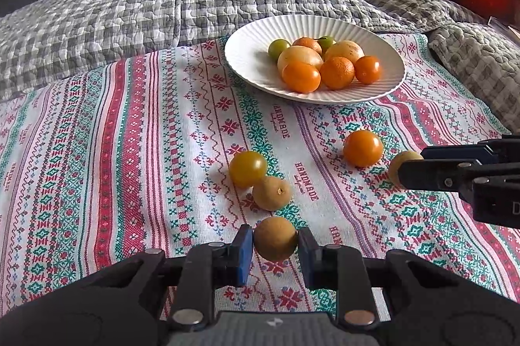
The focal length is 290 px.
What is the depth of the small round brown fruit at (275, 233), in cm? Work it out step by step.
Physical span ≈ 2.4 cm
Edges: (275, 216), (275, 261)
Apparent span = 261 - 216 = 45 px
Depth = focal length * physical span / apparent span = 290 * 2.4 / 45 = 15.5 cm
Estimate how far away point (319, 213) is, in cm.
22.6
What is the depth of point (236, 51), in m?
0.32
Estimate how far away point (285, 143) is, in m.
0.27
